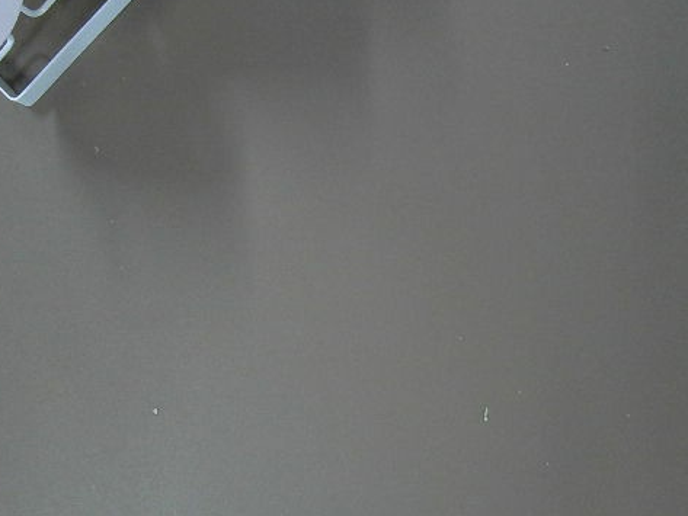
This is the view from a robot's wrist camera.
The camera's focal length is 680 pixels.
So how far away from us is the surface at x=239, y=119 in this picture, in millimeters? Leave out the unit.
384

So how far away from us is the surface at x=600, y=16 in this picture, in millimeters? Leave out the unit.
360

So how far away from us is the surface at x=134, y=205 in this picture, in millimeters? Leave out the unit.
391

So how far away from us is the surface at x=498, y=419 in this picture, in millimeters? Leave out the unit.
363

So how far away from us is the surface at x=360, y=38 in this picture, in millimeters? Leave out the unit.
376

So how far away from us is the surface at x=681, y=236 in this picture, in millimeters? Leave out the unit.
353

